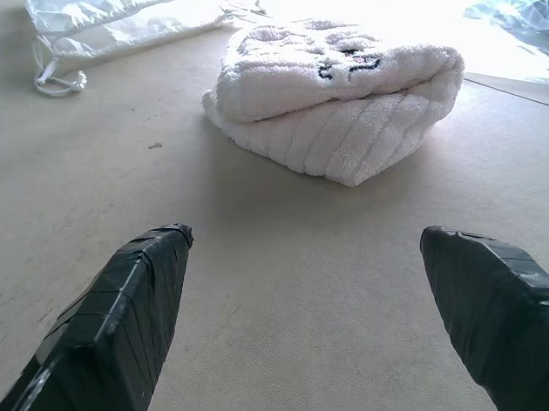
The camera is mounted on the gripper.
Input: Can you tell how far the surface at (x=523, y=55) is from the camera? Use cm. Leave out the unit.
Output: 26.3
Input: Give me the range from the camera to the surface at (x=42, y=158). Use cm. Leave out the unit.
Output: 20.8
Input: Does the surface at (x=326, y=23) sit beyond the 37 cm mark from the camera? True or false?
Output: False
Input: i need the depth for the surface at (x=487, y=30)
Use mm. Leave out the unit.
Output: 286
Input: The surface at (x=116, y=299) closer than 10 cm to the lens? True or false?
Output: True
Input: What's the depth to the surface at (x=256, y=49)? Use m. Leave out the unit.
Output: 0.200
